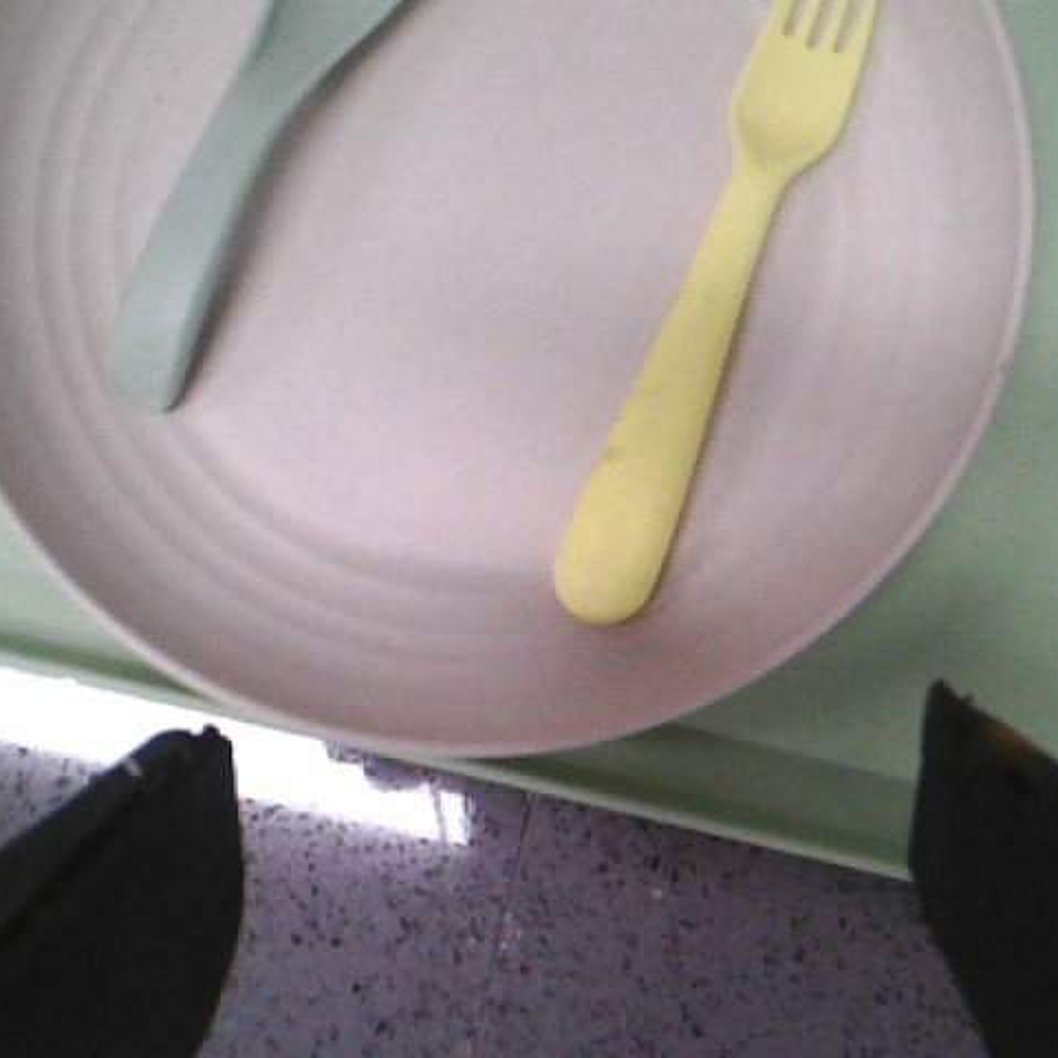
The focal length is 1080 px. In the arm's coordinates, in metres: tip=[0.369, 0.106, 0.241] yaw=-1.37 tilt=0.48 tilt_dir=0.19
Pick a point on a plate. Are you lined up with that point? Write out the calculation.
Plate: pixel (318, 541)
Spot straight below the gripper: (570, 727)
Gap right in the image ≈ -0.054 m
Gap up in the image ≈ 0.039 m
Image right, in the arm's axes = (cos(yaw), sin(yaw)) = (cos(-1.37), sin(-1.37)) = (0.199, -0.980)
Image up, in the arm's axes = (-sin(yaw), cos(yaw)) = (0.980, 0.199)
Move = gap right × image right + gap up × image up = -0.054 × (0.199, -0.980) + 0.039 × (0.980, 0.199) = (0.027, 0.061) m
Target = tip + move = (0.369, 0.106) + (0.027, 0.061) = (0.396, 0.167) m
Length of the move = √(0.027² + 0.061²) = 0.067 m
Lined up (within 0.02 m)? 0.067 ≥ 0.02, so no
